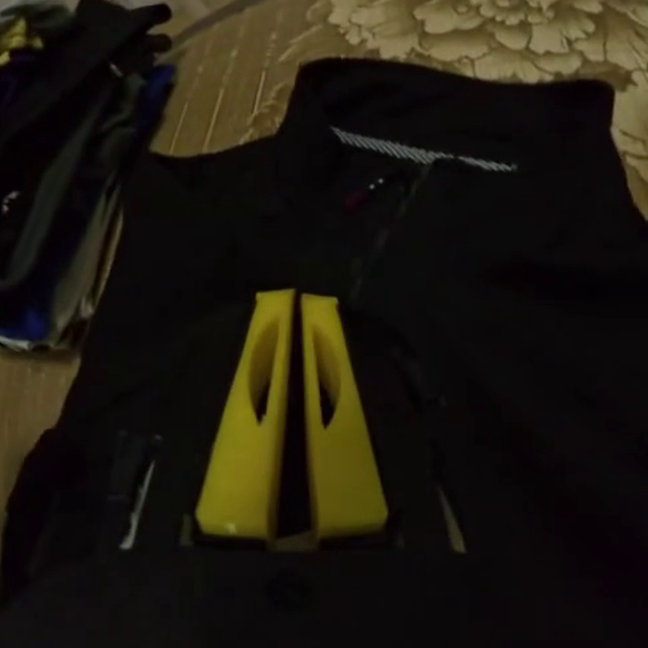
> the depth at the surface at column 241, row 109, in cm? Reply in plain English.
I'd say 30 cm.
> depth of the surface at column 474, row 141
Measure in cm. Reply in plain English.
Around 19 cm.
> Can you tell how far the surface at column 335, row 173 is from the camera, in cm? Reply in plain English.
22 cm.
